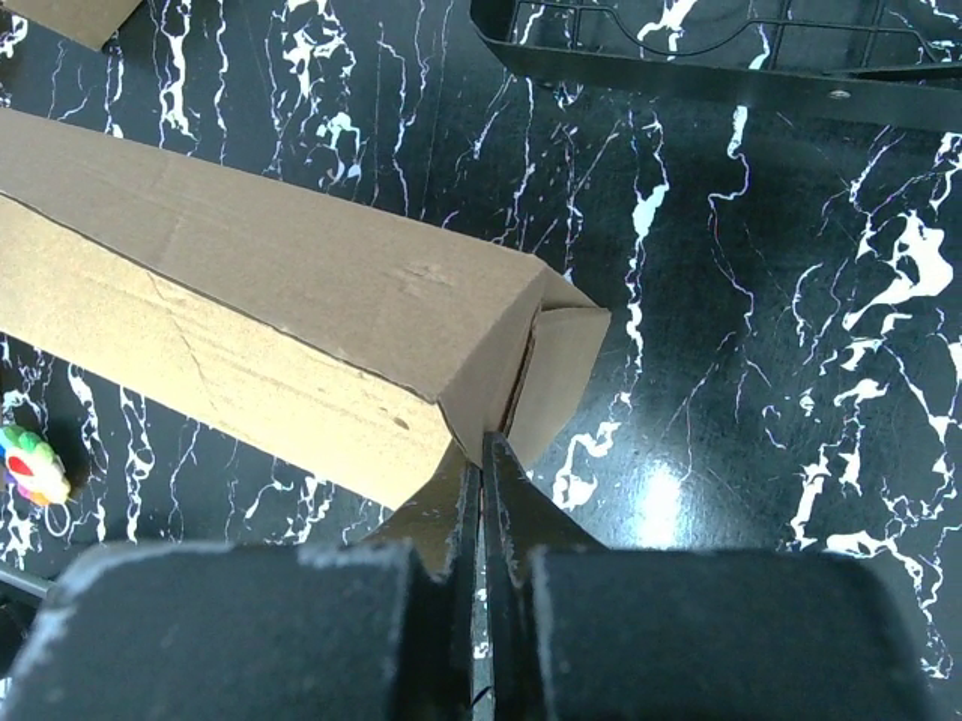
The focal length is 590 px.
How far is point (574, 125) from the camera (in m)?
0.310
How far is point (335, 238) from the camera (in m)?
0.151
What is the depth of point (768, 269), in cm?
28.7
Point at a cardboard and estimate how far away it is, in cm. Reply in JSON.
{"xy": [352, 338], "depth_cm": 12.8}
